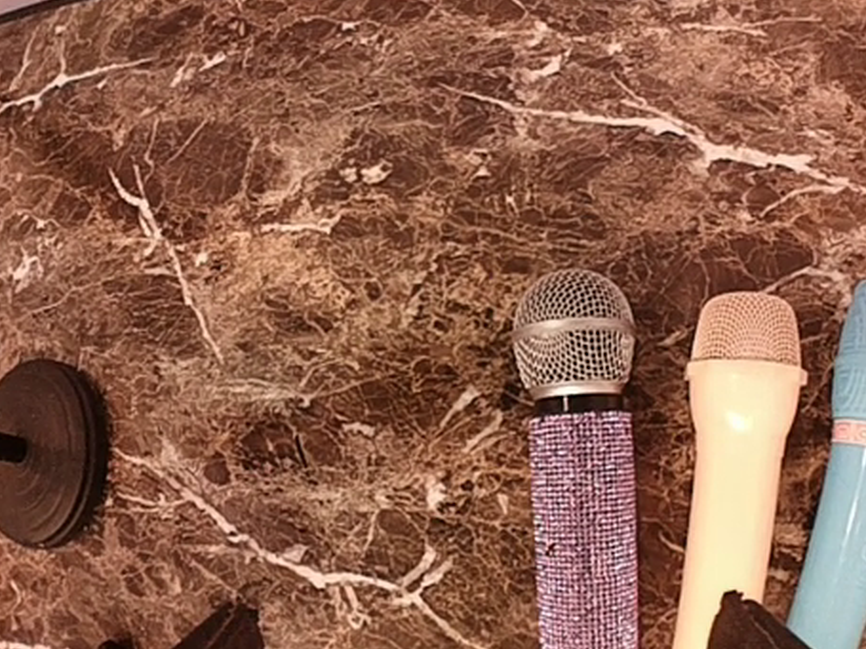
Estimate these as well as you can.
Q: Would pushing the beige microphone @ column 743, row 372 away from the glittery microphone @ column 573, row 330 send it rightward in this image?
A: Yes
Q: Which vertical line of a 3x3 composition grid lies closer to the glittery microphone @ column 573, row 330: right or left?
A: Right
